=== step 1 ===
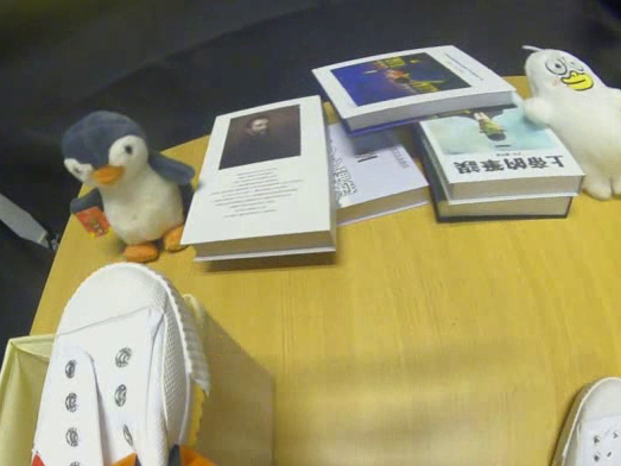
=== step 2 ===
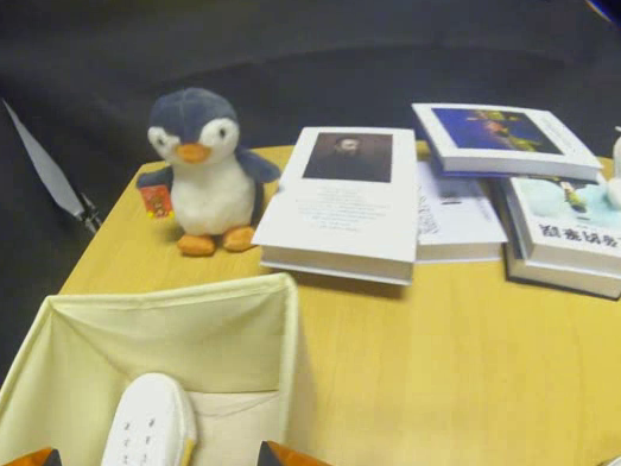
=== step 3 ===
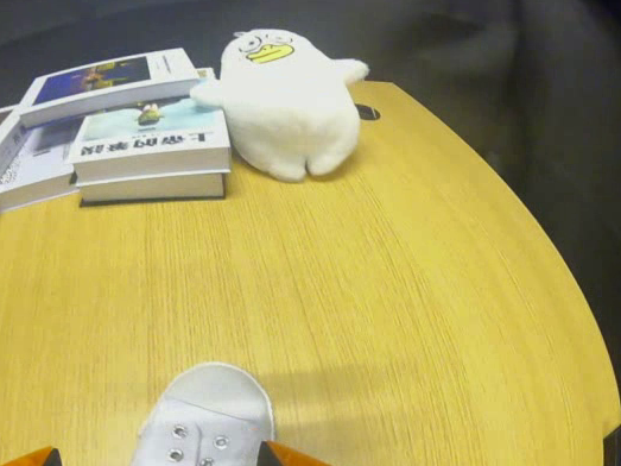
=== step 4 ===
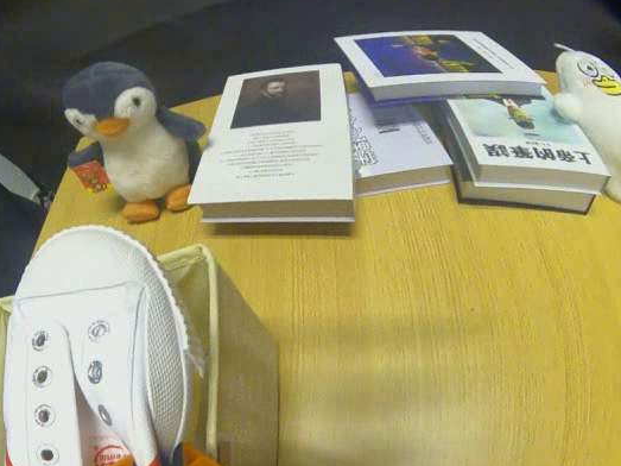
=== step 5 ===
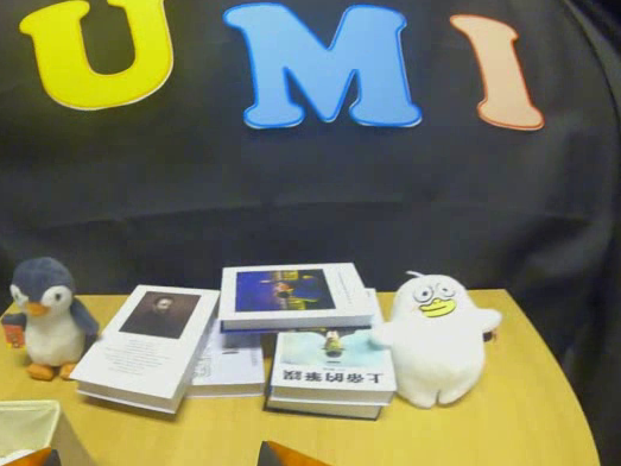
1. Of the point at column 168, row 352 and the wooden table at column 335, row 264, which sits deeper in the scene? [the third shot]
the wooden table at column 335, row 264
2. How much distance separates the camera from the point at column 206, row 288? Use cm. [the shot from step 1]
approximately 46.1 cm
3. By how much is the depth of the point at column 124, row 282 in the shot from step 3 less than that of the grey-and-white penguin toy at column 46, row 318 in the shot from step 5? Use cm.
16.5 cm
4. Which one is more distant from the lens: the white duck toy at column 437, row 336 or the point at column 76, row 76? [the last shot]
the point at column 76, row 76
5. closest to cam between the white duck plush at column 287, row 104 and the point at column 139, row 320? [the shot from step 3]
the point at column 139, row 320
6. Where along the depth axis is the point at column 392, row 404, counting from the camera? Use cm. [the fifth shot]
approximately 52.0 cm
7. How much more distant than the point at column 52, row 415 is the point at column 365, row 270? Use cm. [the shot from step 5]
approximately 61.6 cm
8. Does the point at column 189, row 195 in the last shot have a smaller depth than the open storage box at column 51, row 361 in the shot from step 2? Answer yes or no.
no
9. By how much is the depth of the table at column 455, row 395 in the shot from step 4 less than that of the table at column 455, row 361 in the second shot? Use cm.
4.7 cm
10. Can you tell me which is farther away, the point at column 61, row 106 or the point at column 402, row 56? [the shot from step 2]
the point at column 61, row 106
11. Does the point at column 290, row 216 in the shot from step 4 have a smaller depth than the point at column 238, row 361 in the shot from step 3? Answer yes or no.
no
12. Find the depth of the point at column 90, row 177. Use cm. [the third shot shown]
approximately 35.6 cm
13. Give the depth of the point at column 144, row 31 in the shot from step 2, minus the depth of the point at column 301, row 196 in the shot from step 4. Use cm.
23.2 cm
